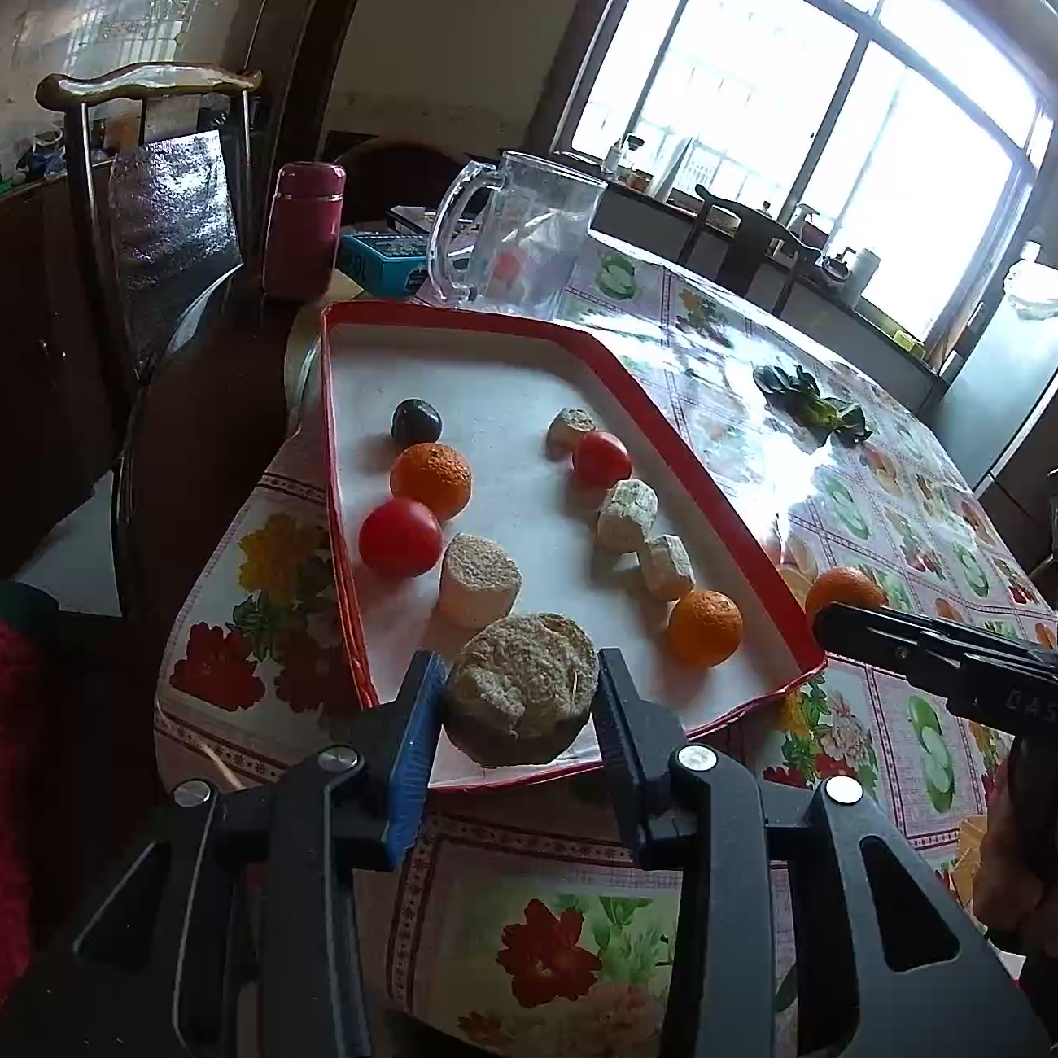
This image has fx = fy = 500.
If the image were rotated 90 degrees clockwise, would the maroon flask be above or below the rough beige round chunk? above
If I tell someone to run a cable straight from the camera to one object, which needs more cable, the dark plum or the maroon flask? the maroon flask
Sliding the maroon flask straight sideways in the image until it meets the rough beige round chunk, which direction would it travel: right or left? right
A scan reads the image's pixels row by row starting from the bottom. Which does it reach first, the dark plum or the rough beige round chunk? the rough beige round chunk
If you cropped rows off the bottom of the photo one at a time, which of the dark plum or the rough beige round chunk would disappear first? the rough beige round chunk
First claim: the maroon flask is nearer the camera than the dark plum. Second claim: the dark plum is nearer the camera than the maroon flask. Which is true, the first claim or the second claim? the second claim
